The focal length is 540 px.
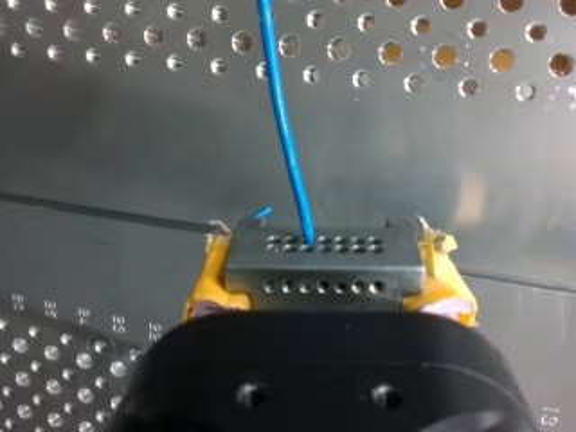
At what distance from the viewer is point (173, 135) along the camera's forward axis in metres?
0.242

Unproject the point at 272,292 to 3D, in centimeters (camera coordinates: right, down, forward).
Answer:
(-0.3, 1.7, 12.2)

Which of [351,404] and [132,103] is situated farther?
[132,103]

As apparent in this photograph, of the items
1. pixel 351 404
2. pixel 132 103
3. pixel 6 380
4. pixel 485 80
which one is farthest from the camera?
pixel 6 380

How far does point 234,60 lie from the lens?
22.6 cm

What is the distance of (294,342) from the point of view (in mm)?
82

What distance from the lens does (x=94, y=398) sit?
0.288 meters

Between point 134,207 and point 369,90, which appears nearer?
point 369,90

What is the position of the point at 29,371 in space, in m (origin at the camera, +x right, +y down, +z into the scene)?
(-0.138, 0.083, 0.299)

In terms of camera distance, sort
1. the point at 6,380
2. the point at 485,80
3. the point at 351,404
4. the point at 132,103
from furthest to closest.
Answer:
the point at 6,380 → the point at 132,103 → the point at 485,80 → the point at 351,404

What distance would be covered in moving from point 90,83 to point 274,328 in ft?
0.660

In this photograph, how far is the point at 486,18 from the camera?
0.625 feet

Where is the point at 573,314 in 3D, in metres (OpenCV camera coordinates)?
(0.108, 0.037, 0.198)

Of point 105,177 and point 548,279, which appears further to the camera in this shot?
point 105,177

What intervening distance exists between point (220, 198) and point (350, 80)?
0.076 meters

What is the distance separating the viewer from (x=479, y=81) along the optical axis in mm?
195

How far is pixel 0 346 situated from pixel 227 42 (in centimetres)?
20.7

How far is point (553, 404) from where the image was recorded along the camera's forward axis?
208 mm

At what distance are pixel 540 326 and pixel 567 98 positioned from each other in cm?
8.6

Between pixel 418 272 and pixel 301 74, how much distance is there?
12.5 cm

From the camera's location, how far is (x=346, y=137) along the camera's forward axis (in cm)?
21.6

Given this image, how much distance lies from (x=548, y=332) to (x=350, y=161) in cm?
10.2

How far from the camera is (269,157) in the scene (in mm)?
229
